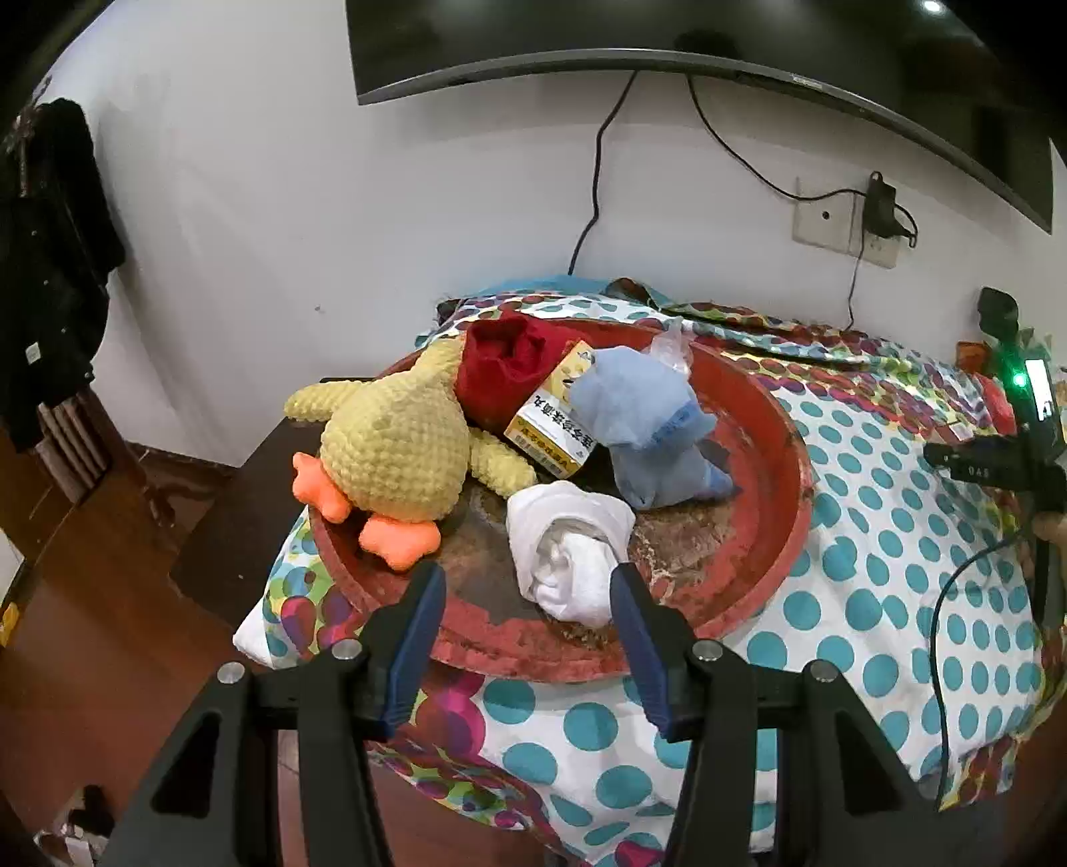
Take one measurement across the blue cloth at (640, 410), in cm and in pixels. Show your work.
Physical size ≈ 10.2 cm
Edge pixels: (603, 349), (693, 497)
Size in pixels = √((693 − 603)² + (497 − 349)²) = 173 px
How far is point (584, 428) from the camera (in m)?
0.251
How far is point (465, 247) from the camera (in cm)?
50.6
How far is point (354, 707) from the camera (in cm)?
6.1
